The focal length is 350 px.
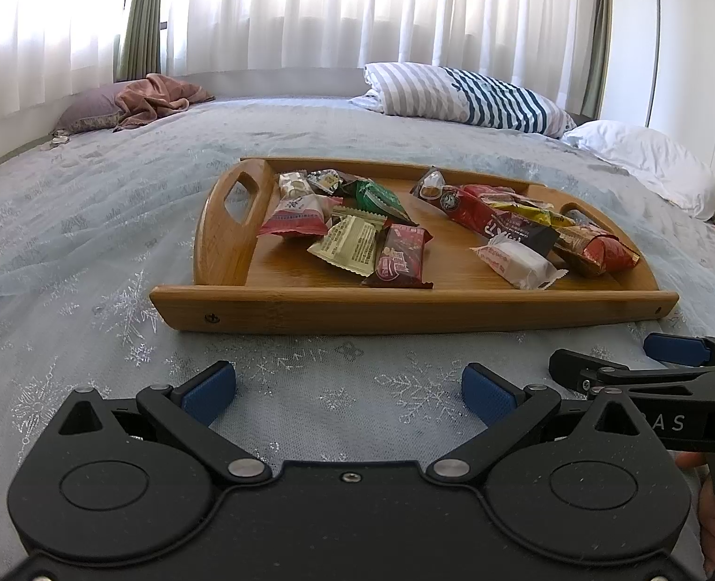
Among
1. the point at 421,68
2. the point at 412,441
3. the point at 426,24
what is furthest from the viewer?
the point at 426,24

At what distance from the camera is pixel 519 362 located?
0.554 ft

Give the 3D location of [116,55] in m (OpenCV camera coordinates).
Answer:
(-1.050, -1.019, 0.984)

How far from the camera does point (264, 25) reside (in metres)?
1.22

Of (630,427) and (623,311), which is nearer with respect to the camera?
(630,427)

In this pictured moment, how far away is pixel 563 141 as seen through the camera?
1.15 metres

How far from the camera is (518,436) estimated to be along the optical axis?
69mm

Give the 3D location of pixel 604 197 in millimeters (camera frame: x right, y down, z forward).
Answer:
(383, -141, 429)

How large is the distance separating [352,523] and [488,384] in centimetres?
8.6

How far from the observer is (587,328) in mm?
195

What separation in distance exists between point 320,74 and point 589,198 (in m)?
1.43

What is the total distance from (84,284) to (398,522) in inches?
9.37

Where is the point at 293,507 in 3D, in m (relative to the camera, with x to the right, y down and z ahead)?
(-0.011, 0.037, 0.051)

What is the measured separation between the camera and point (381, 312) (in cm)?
16.7

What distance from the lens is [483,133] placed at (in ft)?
3.20

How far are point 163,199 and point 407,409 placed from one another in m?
0.27

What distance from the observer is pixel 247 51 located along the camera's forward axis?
128.6cm

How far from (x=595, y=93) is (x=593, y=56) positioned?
0.23m

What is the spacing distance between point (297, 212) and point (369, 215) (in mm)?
54

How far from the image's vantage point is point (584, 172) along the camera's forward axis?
73.2 cm

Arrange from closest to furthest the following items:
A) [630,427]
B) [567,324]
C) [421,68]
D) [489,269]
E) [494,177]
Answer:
[630,427], [567,324], [489,269], [494,177], [421,68]

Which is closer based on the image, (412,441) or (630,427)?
(630,427)

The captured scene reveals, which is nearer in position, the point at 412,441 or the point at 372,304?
the point at 412,441
